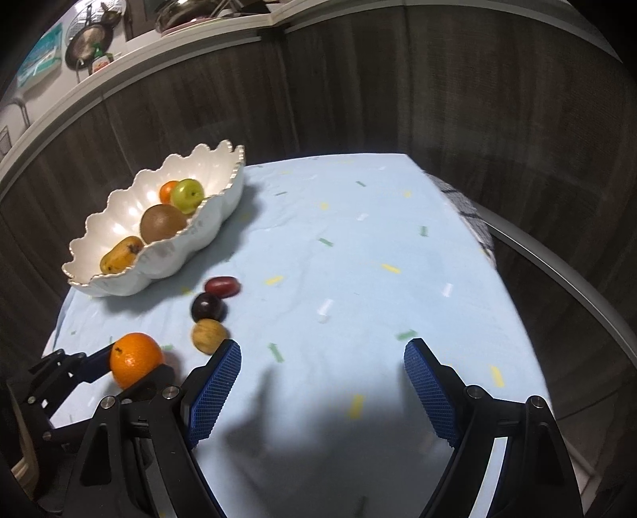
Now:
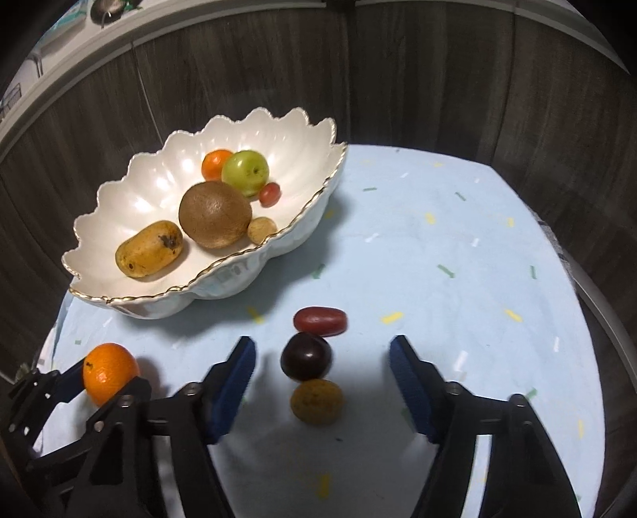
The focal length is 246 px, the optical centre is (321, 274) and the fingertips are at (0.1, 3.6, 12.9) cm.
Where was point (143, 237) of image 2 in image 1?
[117, 248]
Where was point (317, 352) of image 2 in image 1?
[211, 302]
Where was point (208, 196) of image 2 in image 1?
[155, 214]
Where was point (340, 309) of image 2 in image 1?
[234, 277]
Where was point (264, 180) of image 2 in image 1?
[199, 200]
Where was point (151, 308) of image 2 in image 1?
[117, 282]
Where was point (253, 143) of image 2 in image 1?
[197, 172]
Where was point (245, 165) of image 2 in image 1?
[185, 190]
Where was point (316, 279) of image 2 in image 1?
[227, 262]
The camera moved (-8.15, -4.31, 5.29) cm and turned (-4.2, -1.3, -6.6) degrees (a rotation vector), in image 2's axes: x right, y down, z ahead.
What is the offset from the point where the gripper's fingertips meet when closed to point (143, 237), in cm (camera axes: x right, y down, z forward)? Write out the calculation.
Match in image 1: (117, 248)
Lens distortion: too large to triangulate
Estimated depth: about 16.1 cm
Right of the camera: about -14.7 cm
Down from the camera: about -3.0 cm
Offset = (right, down, depth) - fingertips = (-14.7, -3.0, 16.1) - (0.1, 3.6, 12.9) = (-14.8, -6.6, 3.2) cm
Between the fingers? no
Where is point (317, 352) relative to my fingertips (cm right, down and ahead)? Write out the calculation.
Match in image 1: (211, 302)
Lens distortion: too large to triangulate
Estimated depth: about 12.5 cm
Right of the camera: about -0.3 cm
Down from the camera: about 4.1 cm
Offset = (right, down, depth) - fingertips = (-0.3, 4.1, 12.5) - (0.1, 3.6, 12.9) = (-0.4, 0.5, -0.4) cm
Between the fingers? yes
